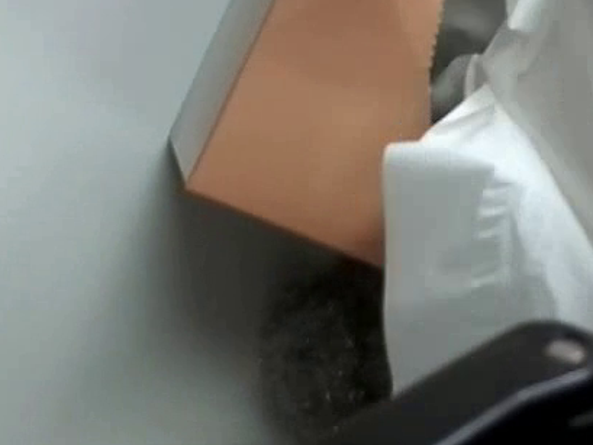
The picture puts the point at <532, 265> at a depth of 17.7 centimeters.
Of the point at <455, 334> and the point at <160, 425>, the camera is farther from the point at <160, 425>.
The vector from the point at <186, 319> to the point at <160, 425> has a length of 4.1 centimeters.
The point at <10, 335> has a depth from the camera of 41.0 centimeters.
The distance of the point at <368, 399> from the point at <532, 265> is about 20.4 centimeters.
The point at <368, 399> sits 37.3 centimeters from the camera.
The estimated depth of the point at <71, 393> from the camera is 41.6 centimeters.
In the real scene, the point at <71, 393> and the point at <10, 335> are separated by 3.0 centimeters, point to point.
